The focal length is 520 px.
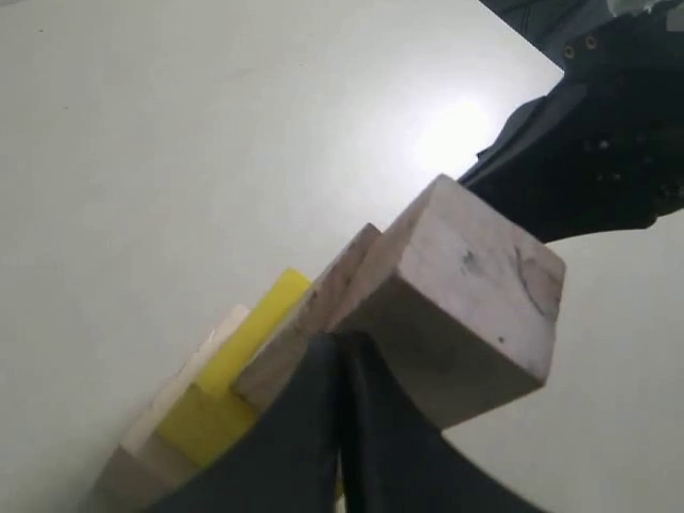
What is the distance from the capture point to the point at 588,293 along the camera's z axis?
0.509 m

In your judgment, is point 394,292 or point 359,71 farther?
point 359,71

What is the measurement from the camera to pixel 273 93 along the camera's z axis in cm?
45.6

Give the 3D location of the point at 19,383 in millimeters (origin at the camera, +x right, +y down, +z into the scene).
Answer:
(-158, 74, 263)

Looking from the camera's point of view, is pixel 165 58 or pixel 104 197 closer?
pixel 104 197

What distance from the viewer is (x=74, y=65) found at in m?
0.376

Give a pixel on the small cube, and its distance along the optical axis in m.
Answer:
[460,299], 0.108 m

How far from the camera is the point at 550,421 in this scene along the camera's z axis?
0.405 metres

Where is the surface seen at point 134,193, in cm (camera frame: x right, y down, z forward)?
(-13.4, -2.5, 34.5)

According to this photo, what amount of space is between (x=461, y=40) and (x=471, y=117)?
5.67 inches

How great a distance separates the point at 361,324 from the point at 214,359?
2.94 inches

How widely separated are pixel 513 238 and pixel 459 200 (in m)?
0.016

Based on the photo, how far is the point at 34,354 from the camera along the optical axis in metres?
0.272

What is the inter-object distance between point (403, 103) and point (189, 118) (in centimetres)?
23.1

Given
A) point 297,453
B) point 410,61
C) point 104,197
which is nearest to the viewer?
point 297,453

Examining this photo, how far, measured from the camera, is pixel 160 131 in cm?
38.0

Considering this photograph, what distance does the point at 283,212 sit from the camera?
39.4 cm

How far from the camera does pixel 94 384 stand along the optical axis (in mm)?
277
